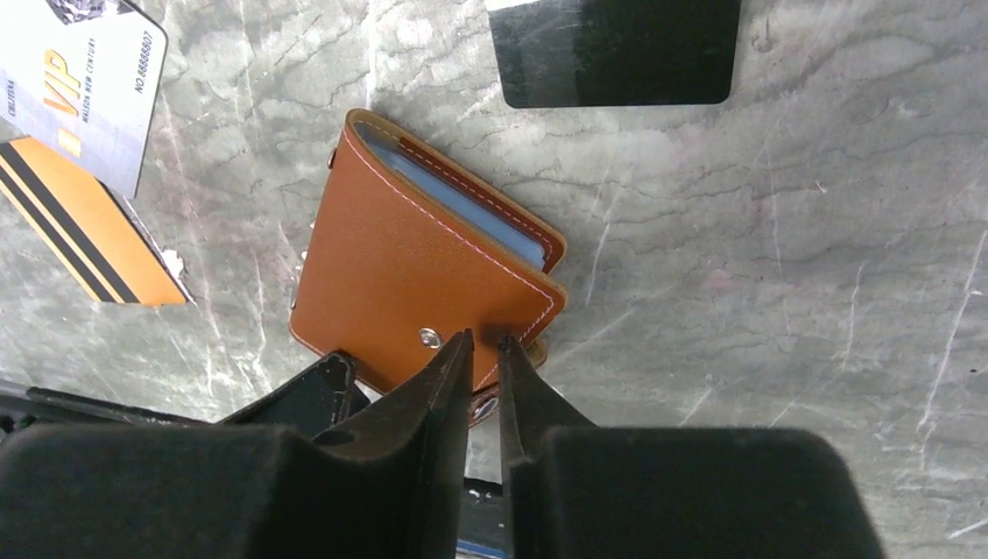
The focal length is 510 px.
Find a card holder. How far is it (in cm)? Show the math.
Pixel: (413, 276)
Opposite edges: (318, 214), (527, 345)
Size in pixels = √((527 − 318)² + (345 − 214)²) = 247 px
True size ≈ 7.5 cm
Depth = focal length × true size ÷ size in pixels = 510 × 7.5 ÷ 247 = 15.5 cm
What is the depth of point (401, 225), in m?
0.143
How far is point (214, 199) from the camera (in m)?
0.191
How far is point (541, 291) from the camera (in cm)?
13.6
